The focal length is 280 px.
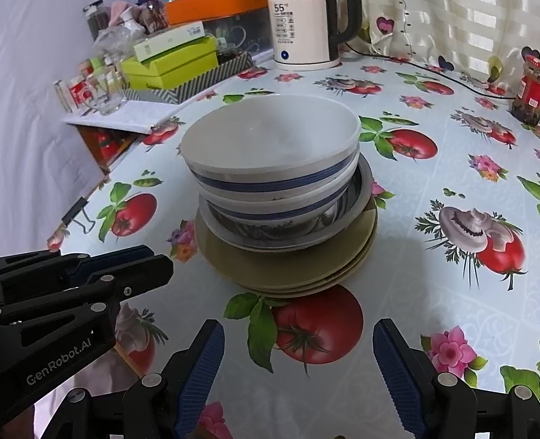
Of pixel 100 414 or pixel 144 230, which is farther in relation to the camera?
pixel 144 230

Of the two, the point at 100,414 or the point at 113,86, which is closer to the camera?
the point at 100,414

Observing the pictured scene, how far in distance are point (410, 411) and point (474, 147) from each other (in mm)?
360

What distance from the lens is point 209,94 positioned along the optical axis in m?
0.487

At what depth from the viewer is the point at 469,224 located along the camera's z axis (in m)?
0.215

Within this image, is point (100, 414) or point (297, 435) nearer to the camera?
point (100, 414)

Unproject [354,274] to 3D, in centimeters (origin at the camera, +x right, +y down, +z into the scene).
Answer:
(6.5, 4.2, 20.6)

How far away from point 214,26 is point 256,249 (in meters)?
0.673

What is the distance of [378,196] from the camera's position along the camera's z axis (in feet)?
0.834

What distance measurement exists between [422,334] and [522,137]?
1.319 feet

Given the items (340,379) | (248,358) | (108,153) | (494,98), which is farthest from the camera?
(108,153)

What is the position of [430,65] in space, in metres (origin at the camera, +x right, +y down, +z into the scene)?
(0.364, -0.381, 0.508)

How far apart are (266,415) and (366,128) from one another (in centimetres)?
33.6

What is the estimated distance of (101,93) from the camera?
59.6cm

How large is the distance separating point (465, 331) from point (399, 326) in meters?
0.055

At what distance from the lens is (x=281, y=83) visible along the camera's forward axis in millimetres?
477

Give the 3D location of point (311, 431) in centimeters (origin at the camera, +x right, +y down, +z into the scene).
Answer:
(2.3, 13.2, 13.5)

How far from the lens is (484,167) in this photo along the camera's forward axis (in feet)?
0.863

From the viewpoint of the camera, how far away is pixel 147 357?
0.187 metres

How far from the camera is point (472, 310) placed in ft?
0.537

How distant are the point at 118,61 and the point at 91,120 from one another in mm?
205

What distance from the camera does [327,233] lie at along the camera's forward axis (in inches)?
6.36

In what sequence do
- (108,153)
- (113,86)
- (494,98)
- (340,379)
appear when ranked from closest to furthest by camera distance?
1. (340,379)
2. (494,98)
3. (113,86)
4. (108,153)
